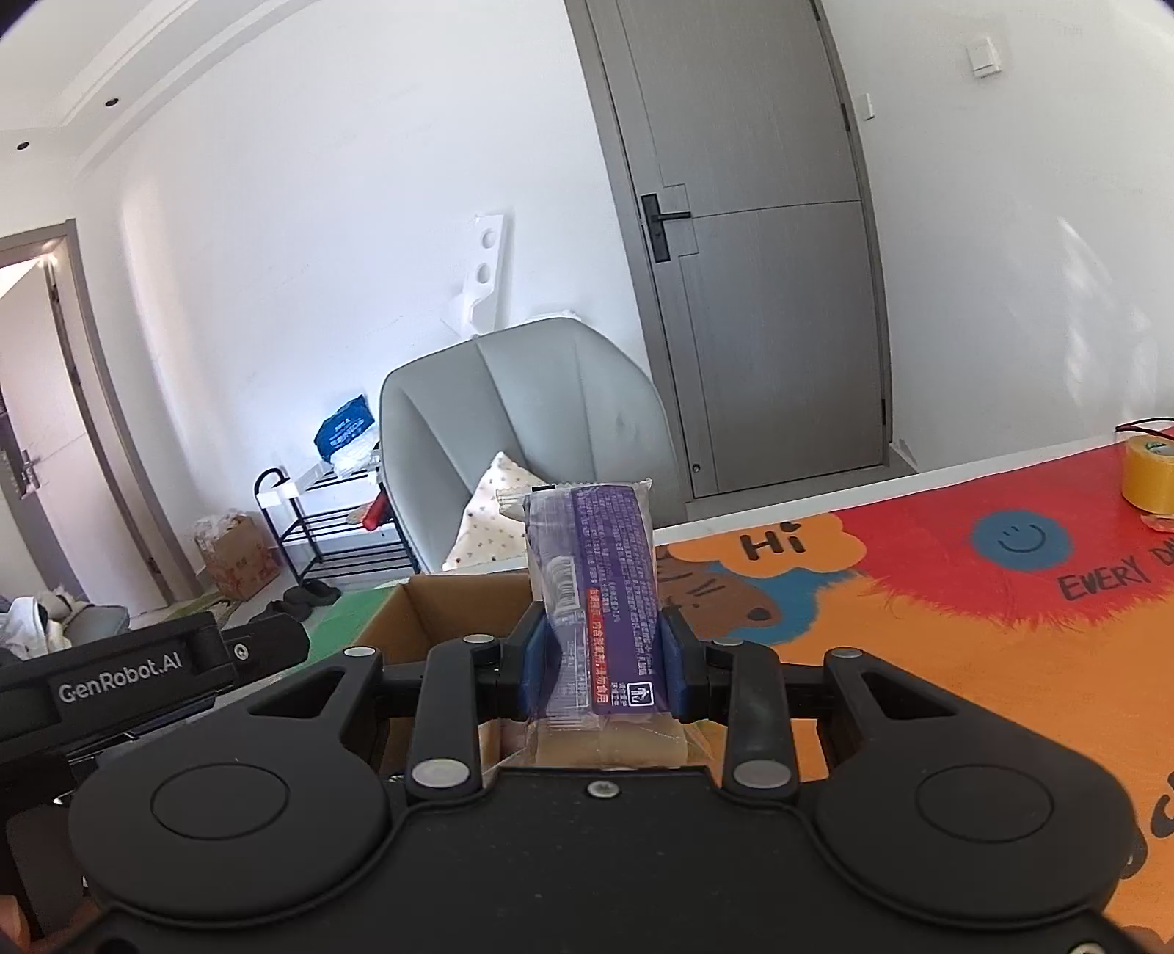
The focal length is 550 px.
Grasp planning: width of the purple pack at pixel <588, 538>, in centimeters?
2.7 centimetres
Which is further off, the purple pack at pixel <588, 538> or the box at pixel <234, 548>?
the box
